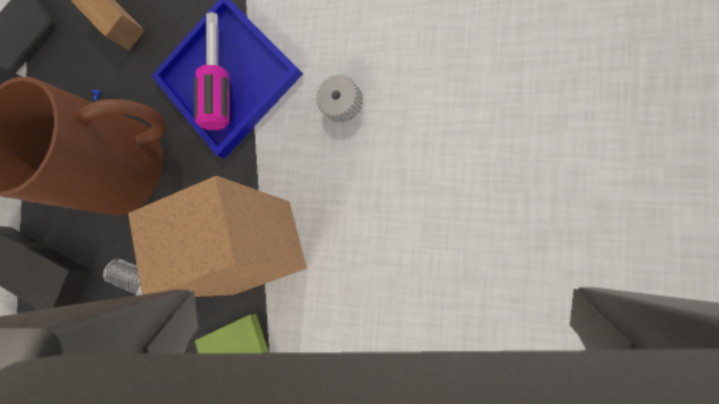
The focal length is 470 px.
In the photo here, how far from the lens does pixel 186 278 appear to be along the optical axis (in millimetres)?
261

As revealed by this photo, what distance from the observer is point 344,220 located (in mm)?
336

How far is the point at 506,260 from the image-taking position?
0.972 feet

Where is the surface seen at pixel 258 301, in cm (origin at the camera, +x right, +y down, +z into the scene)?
(-7.5, 7.4, 34.7)

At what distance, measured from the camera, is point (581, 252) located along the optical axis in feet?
0.928

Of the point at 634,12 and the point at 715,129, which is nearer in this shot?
the point at 715,129

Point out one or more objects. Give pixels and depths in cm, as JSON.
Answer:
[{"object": "tray", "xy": [244, 66], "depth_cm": 38.2}, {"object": "gear", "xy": [339, 98], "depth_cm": 33.5}, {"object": "block", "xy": [28, 268], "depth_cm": 39.5}, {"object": "screwdriver", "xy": [212, 85], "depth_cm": 35.9}, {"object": "phone", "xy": [15, 32], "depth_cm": 47.2}, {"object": "box", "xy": [215, 240], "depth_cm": 25.9}]

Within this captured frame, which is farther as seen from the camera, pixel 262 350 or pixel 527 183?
pixel 262 350

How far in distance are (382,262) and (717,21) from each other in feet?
0.843

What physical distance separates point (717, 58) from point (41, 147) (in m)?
0.485

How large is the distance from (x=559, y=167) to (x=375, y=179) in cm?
12.3

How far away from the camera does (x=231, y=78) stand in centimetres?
38.4

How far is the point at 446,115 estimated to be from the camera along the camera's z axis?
32.4cm

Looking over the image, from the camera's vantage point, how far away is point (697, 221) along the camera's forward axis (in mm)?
266

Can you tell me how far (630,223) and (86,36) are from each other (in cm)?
48.9

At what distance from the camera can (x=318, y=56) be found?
0.365 meters

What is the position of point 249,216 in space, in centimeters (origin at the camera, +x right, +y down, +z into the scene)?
(-6.7, 0.9, 28.6)
